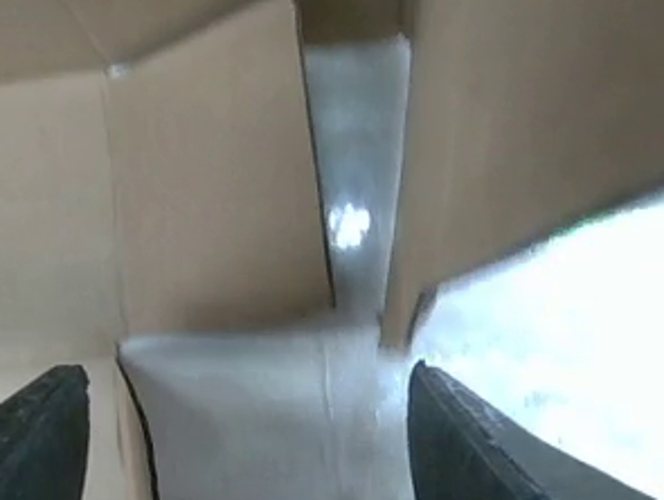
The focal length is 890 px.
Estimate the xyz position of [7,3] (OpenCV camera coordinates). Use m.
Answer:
(-0.059, -0.045, 0.157)

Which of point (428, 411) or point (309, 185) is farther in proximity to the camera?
point (309, 185)

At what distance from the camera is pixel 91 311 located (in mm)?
185

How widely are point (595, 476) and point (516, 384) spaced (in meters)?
0.085

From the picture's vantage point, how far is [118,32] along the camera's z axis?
0.173 m

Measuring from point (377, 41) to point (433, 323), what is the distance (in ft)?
0.195

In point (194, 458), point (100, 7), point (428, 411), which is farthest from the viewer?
point (194, 458)

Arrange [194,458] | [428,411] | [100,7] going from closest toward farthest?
[428,411] < [100,7] < [194,458]

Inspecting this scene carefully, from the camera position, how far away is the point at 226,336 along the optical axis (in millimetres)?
184

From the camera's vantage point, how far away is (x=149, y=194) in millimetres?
186

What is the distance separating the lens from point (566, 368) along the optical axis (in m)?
0.183

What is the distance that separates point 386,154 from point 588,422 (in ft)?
0.223

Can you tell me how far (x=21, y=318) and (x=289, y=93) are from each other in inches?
2.93

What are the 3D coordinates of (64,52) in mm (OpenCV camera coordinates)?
(-55, -40, 178)

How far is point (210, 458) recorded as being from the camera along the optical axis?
0.599 feet

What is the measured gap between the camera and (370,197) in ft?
0.609

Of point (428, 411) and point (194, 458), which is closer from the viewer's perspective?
point (428, 411)

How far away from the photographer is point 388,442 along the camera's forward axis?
0.183m

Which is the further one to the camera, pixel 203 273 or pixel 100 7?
pixel 203 273

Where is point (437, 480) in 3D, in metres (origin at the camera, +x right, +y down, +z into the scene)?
(0.015, 0.033, 0.126)

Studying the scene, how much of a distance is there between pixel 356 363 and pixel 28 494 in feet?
0.292

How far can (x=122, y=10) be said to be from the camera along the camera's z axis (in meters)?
0.164

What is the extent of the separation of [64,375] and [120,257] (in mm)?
53
